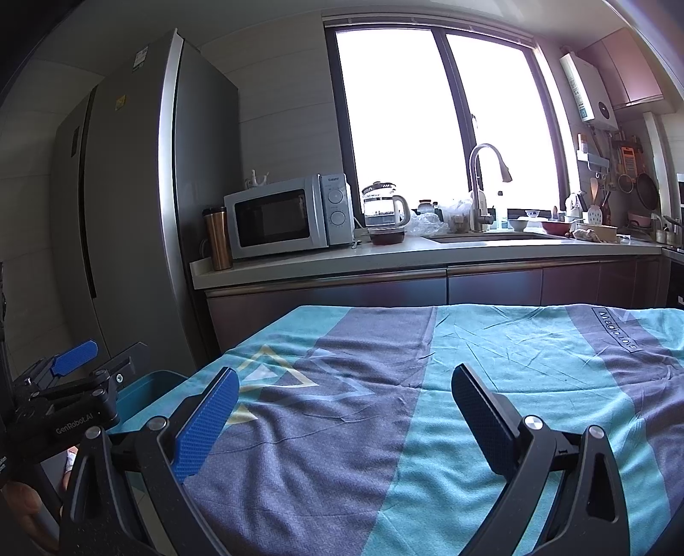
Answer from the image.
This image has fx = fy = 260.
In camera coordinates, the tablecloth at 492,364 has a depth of 28cm.
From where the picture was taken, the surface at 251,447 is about 20cm away.
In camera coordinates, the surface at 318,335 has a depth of 42cm.
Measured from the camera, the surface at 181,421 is 7cm away.
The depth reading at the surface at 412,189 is 126cm.
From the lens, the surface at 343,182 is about 82cm away.
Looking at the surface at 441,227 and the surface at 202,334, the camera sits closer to the surface at 202,334.
